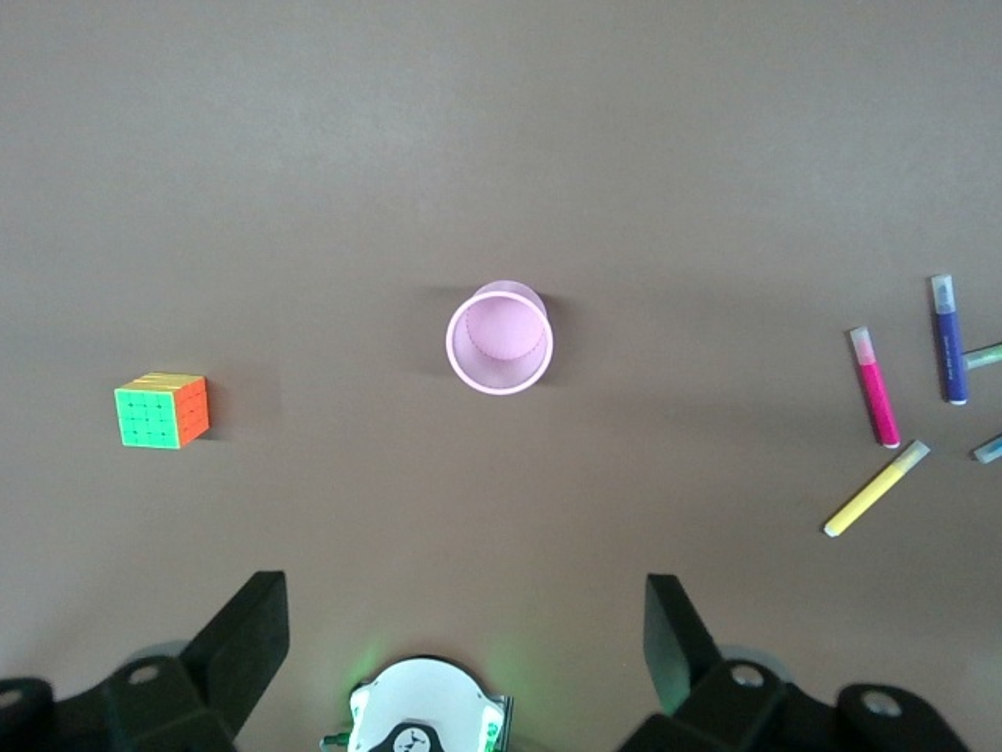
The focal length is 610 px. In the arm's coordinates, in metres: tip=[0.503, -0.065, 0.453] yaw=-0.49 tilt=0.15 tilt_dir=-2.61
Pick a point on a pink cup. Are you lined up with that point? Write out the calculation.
Pink cup: pixel (498, 336)
Spot straight below the gripper: (530, 346)
Offset right in the image: about -0.032 m
Offset up in the image: about 0.010 m
Image right, in the arm's axes = (cos(yaw), sin(yaw)) = (cos(-0.49), sin(-0.49)) = (0.882, -0.471)
Image up, in the arm's axes = (-sin(yaw), cos(yaw)) = (0.471, 0.882)
Move = offset right * image right + offset up * image up = -0.032 * (0.882, -0.471) + 0.010 * (0.471, 0.882) = (-0.024, 0.024) m
New position = tip + move = (0.503, -0.065) + (-0.024, 0.024) = (0.479, -0.041) m
Distance to move = sqrt((-0.024)^2 + 0.024^2) = 0.034 m
Lined up (within 0.02 m)? 0.034 >= 0.02, so no
